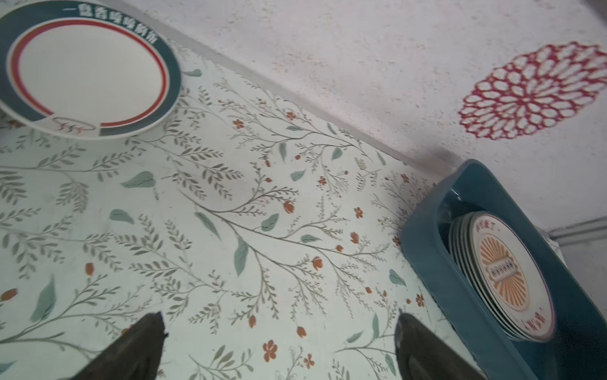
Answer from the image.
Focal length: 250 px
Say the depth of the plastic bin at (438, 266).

33.6 cm.

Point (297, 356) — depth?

25.5 cm.

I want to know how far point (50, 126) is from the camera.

20.4 cm.

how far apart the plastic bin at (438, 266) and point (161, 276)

32.7 cm.

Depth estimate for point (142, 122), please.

24.8 cm.

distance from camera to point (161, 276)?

21.9 cm.

